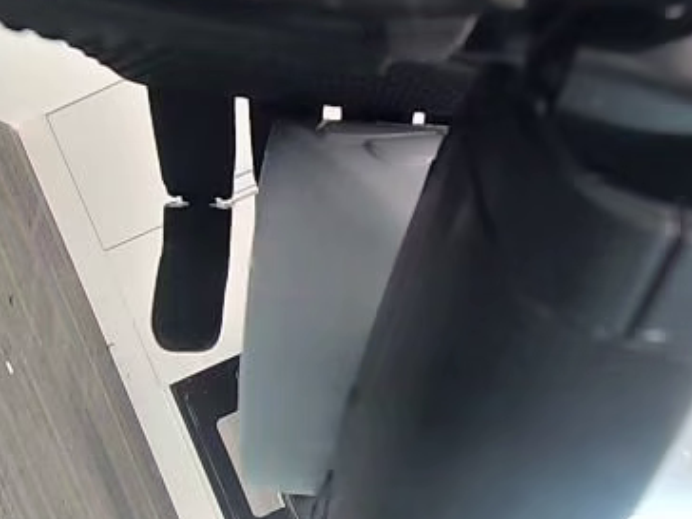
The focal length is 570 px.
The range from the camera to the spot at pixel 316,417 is 9.2 cm.
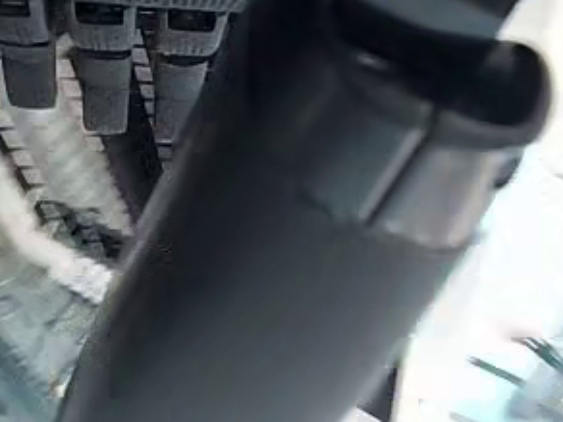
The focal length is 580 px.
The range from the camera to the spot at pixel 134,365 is 7.0 cm.
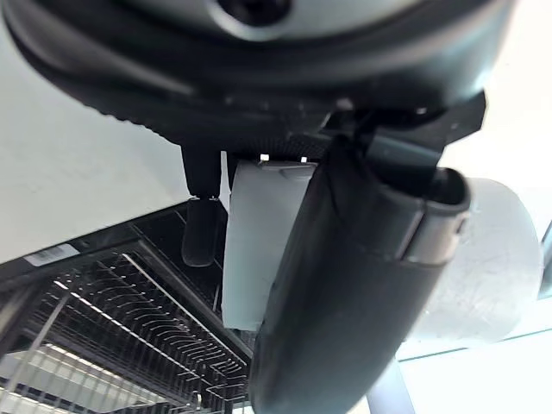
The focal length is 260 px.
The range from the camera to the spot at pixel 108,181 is 19.8 cm.
